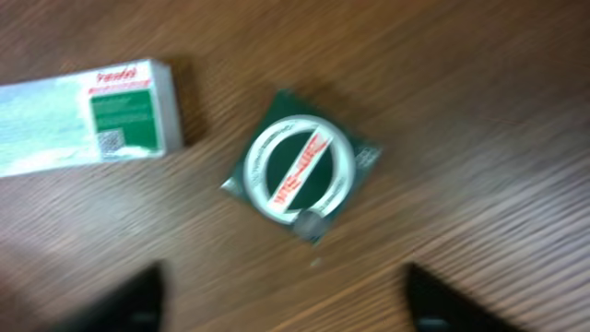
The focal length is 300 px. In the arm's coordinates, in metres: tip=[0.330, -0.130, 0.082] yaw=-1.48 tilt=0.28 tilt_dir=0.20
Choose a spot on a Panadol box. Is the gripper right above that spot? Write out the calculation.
Panadol box: pixel (90, 116)
Going straight down, the gripper lands at: (296, 210)
Offset right in the image ≈ -0.113 m
Offset up in the image ≈ 0.049 m
Image right, in the arm's axes = (cos(yaw), sin(yaw)) = (cos(-1.48), sin(-1.48)) = (0.091, -0.996)
Image up, in the arm's axes = (-sin(yaw), cos(yaw)) = (0.996, 0.091)
Move = offset right * image right + offset up * image up = -0.113 * (0.091, -0.996) + 0.049 * (0.996, 0.091) = (0.039, 0.117) m
Goal = tip + move = (0.330, -0.130) + (0.039, 0.117) = (0.369, -0.013) m
Length of the move = sqrt(0.039^2 + 0.117^2) = 0.123 m
Lined up (within 0.02 m)? 0.123 >= 0.02, so no
